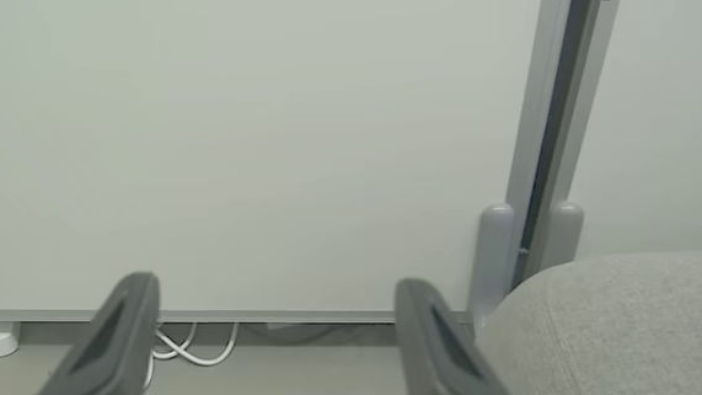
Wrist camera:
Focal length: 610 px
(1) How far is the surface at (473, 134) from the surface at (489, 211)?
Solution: Around 10.0 centimeters, point to point.
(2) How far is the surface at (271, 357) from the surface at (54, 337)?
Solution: Around 33.1 centimeters, point to point.
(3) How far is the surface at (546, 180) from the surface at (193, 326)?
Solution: Around 52.2 centimeters, point to point.
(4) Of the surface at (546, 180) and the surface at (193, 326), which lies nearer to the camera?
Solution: The surface at (546, 180) is nearer.
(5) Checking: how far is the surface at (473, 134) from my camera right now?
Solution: 69.5 centimeters from the camera.
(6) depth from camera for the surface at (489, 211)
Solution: Roughly 73.8 centimeters from the viewpoint.
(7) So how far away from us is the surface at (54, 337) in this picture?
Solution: Estimated at 83.8 centimeters.
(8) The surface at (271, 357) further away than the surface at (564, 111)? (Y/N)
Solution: Y.
